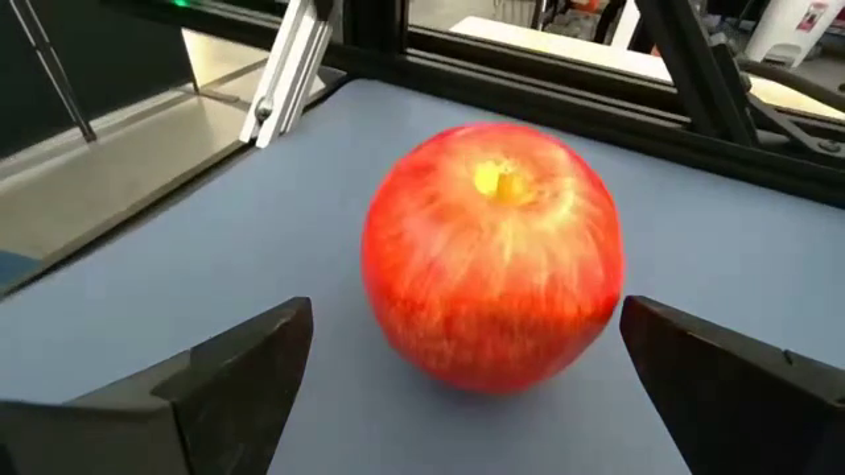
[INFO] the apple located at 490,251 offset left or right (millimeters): right: 4
